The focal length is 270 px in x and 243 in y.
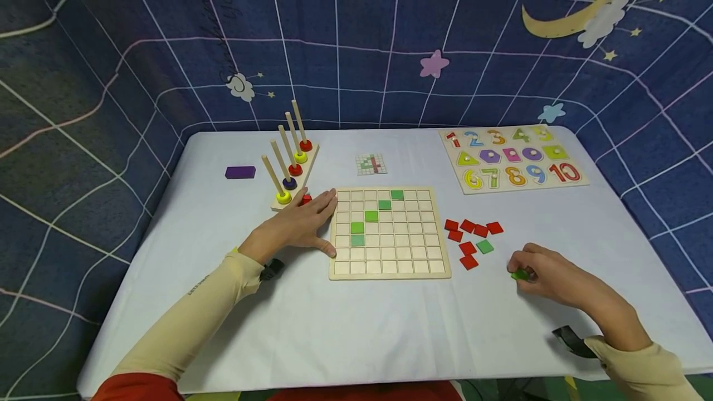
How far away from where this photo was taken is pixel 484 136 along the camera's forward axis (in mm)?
697

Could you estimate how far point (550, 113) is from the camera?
0.70 metres

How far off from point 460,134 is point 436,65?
0.20m

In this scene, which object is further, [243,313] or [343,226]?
[343,226]

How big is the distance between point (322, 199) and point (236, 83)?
360mm

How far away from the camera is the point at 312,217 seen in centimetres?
48.3

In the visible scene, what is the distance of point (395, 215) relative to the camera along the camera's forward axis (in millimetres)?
561

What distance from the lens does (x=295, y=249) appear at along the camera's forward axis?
1.665ft

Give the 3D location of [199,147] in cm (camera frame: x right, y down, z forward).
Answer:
(-41.5, -14.9, 68.1)

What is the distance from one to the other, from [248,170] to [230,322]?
355 mm

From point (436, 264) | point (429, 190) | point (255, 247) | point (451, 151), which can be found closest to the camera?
point (255, 247)

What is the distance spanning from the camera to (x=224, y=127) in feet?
2.34

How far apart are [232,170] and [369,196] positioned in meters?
0.32

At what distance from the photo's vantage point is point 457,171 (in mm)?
629

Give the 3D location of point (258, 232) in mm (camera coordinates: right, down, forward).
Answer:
(-166, 56, 425)

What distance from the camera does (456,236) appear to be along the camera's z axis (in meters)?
0.54

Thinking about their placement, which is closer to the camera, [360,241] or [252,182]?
[360,241]

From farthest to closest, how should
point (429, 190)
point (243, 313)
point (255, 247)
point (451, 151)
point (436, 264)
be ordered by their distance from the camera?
point (451, 151) > point (429, 190) > point (436, 264) > point (243, 313) > point (255, 247)

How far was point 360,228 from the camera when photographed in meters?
0.54

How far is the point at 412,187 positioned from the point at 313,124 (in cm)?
33.8

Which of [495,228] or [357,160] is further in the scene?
[357,160]

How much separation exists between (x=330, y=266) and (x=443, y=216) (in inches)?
10.09

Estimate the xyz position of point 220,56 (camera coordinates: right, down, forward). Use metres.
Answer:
(-0.296, -0.331, 0.557)
